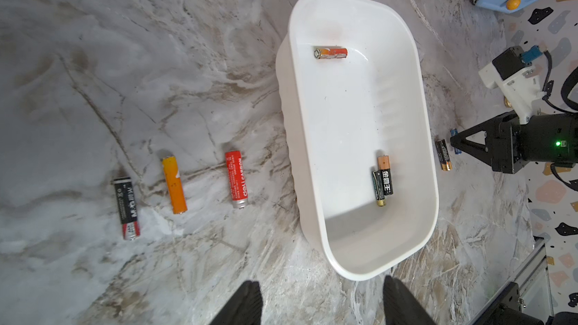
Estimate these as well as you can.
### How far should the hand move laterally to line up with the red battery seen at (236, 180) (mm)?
78 to the left

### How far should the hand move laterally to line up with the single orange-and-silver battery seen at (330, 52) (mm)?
8 to the right

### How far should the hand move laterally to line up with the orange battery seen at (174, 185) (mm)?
118 to the left

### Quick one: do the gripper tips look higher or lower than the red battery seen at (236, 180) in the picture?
lower

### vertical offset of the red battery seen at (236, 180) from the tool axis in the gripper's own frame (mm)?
22 down

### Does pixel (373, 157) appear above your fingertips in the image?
yes

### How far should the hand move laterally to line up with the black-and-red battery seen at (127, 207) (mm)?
143 to the left

